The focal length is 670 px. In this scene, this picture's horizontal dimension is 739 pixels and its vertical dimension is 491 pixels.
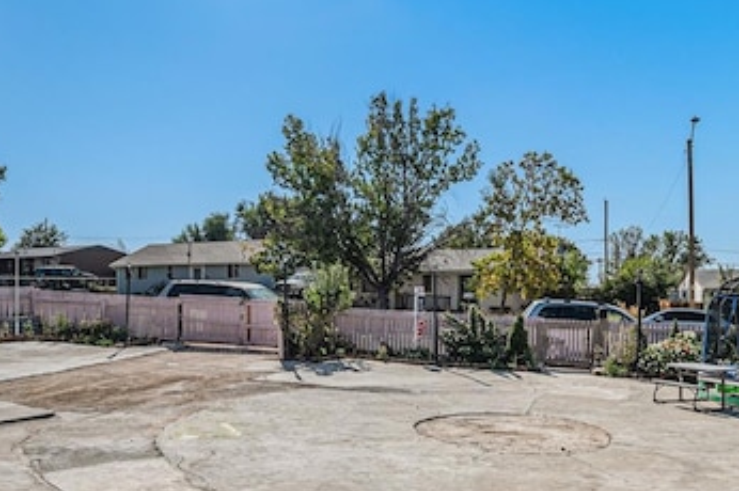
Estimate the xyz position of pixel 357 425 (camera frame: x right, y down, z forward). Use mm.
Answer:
(-124, 2020, 7391)

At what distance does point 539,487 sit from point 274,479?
2.09 m

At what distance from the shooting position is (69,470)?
5.48 meters

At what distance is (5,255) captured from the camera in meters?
46.0

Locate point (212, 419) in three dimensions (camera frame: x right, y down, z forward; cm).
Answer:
(-178, 199, 759)

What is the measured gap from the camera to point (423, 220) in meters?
20.4

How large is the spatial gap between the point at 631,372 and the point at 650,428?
495 cm

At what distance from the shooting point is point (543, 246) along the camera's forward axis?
21960 mm

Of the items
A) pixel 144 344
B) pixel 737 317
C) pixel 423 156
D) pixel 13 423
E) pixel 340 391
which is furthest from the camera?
pixel 423 156

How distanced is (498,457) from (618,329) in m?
7.92

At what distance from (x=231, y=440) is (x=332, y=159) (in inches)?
571

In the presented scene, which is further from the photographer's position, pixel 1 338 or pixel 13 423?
pixel 1 338

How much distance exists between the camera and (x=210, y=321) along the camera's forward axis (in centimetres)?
1630

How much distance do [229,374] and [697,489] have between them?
8023 mm

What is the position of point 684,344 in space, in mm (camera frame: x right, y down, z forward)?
(5743, 1818, 11984)

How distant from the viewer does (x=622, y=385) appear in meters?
11.1

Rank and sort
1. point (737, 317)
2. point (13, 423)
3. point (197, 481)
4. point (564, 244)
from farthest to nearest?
point (564, 244), point (737, 317), point (13, 423), point (197, 481)

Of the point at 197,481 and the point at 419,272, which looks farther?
the point at 419,272

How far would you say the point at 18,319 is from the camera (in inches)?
669

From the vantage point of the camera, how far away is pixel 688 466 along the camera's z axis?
582 centimetres

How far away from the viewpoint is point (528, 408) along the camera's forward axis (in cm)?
872

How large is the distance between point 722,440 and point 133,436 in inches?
242

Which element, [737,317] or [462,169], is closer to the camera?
[737,317]
